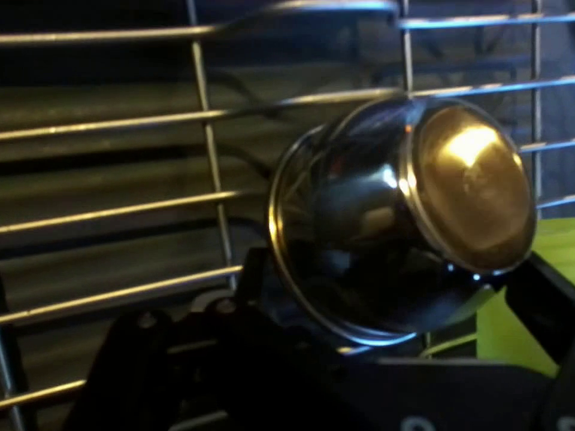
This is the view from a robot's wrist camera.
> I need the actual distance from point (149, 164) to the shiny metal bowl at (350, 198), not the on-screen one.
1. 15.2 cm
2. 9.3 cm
2
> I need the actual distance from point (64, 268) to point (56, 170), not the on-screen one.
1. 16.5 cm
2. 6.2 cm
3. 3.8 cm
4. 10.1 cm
3
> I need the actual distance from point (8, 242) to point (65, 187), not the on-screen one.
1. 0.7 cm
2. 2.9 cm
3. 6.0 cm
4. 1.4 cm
2
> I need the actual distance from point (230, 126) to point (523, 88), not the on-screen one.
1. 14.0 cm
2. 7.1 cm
1
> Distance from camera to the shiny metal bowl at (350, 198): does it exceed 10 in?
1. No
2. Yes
1
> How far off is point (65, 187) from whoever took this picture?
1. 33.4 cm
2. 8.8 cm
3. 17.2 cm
3
